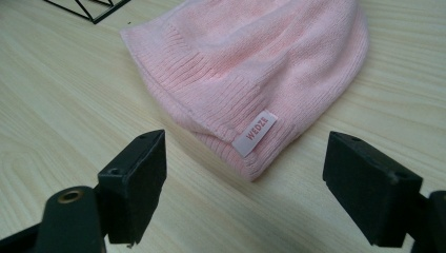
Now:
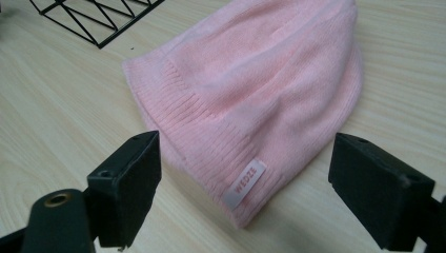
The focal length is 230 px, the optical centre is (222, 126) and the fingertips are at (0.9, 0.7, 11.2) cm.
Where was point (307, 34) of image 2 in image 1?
out of view
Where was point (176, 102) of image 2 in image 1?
[179, 61]
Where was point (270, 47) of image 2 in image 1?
[275, 9]
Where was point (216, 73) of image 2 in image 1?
[219, 37]
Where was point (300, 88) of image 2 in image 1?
[308, 42]
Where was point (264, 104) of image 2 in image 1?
[272, 59]
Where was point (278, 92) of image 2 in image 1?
[285, 48]
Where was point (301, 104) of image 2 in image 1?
[309, 59]
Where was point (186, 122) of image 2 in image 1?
[190, 82]
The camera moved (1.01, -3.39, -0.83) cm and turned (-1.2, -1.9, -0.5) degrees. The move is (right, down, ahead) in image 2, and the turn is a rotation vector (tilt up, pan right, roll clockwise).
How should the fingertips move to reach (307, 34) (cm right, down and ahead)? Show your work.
Same point in image 1: out of view, so can't triangulate
Depth by eye ≈ 17.8 cm
Right of the camera = (x − centre x) × depth / focal length = (307 − 222) × 17.8 / 230 = 6.6 cm
Down from the camera = (y − centre y) × depth / focal length = (34 − 126) × 17.8 / 230 = -7.1 cm
Offset = (right, down, depth) − fingertips = (6.6, -7.1, 17.8) − (0.9, 0.7, 11.2) = (5.7, -7.8, 6.6) cm
Between the fingers? no
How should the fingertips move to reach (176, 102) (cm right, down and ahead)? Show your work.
Same point in image 1: (179, 61)
Lens distortion: small
With the camera's turn undone = (179, 61) rotated by (1.2, 1.9, 0.5) degrees = (187, 56)
Shift in y = 56 − 102 = -46 px
Pixels from centre = 56 − 126 = -70 px
Depth = (focal length × move down − pixels from centre × move ahead) / shift = (230 × (-3.39) − (-70) × (-0.83)) / (-46) = (-779.7 − 58.1) / (-46) = -837.8 / (-46) = 18.2 cm
Right of the camera = (x − centre x) × depth / focal length = (176 − 222) × 18.2 / 230 = -3.6 cm
Down from the camera = (y − centre y) × depth / focal length = (102 − 126) × 18.2 / 230 = -1.9 cm
Offset = (right, down, depth) − fingertips = (-3.6, -1.9, 18.2) − (0.9, 0.7, 11.2) = (-4.5, -2.6, 7.0) cm
Between the fingers? no
